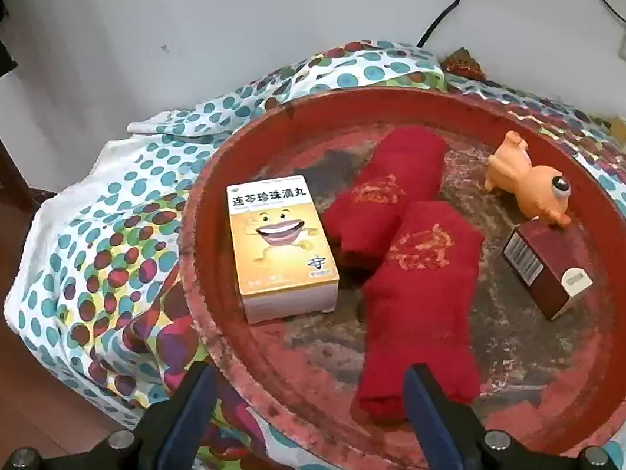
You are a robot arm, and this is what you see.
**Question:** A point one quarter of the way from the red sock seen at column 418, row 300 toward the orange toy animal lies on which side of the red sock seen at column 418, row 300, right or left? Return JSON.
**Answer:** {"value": "right"}

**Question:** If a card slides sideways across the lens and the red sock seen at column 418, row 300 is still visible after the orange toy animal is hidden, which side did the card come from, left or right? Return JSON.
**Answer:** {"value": "right"}

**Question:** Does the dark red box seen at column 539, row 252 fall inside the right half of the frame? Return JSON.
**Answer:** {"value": "yes"}

